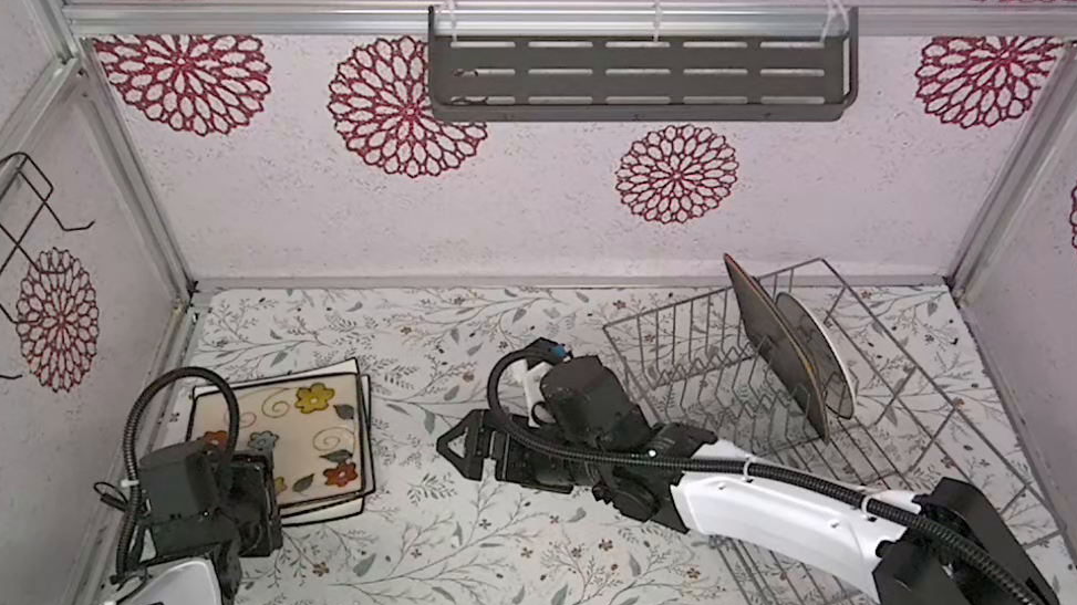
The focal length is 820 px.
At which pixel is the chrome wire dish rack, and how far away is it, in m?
(787, 365), 1.062 m
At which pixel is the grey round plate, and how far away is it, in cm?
(821, 352), 93.5 cm
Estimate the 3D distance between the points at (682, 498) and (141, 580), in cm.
40.1
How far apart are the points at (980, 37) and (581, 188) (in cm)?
52.1
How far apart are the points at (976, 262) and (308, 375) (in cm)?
98.6
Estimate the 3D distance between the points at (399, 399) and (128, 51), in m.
0.53
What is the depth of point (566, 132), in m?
1.09
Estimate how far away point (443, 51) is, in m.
0.95
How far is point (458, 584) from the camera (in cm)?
93.7
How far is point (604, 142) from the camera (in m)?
1.10
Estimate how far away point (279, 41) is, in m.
0.98
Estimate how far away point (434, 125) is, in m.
1.07
